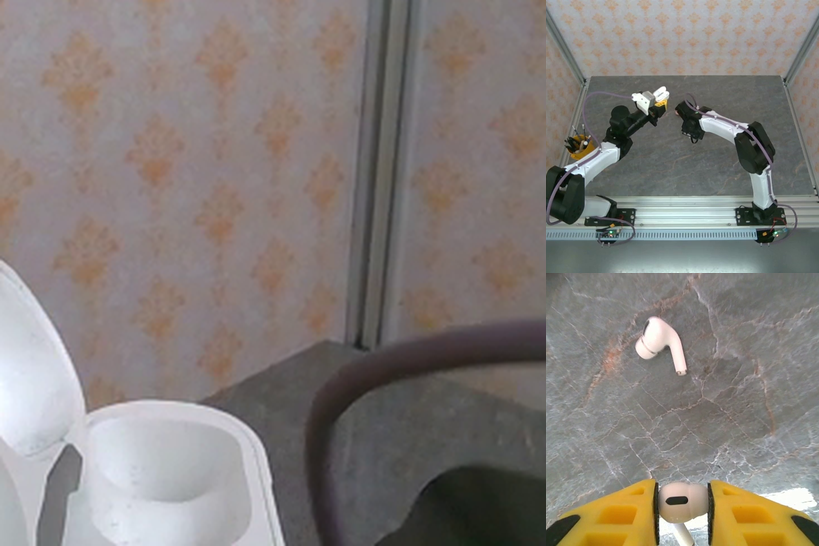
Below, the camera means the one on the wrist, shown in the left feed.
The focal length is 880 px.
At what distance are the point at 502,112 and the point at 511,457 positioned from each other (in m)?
0.30

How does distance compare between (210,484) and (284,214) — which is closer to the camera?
(210,484)

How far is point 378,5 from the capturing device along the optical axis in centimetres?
81.2

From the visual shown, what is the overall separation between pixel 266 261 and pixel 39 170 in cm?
26.9

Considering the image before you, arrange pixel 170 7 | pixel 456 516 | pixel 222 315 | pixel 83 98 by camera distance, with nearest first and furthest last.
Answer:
pixel 456 516 < pixel 83 98 < pixel 170 7 < pixel 222 315

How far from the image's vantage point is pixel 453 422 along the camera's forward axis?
0.74m

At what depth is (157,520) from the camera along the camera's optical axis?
0.09 meters

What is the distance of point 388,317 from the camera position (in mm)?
903

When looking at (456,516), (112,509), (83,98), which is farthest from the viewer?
(83,98)

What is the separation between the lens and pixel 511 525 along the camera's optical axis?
14.0 centimetres

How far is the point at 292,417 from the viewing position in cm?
73.5

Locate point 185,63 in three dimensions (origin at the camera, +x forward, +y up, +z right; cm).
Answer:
(65.4, 15.3, -6.5)

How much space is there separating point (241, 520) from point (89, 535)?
0.01 metres

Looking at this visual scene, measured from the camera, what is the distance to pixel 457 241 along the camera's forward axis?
84.9cm

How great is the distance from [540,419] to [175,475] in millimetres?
701

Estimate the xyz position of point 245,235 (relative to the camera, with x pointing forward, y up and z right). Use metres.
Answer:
(0.755, 0.031, -0.024)

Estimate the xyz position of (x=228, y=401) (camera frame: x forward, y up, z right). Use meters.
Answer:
(0.757, -0.112, -0.039)

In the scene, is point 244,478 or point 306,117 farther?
point 306,117

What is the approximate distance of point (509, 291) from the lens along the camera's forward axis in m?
0.83

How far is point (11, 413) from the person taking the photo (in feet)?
0.28

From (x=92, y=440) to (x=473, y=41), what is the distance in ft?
2.48

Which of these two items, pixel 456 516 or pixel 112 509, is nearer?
pixel 112 509

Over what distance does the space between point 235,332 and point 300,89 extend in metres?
0.21
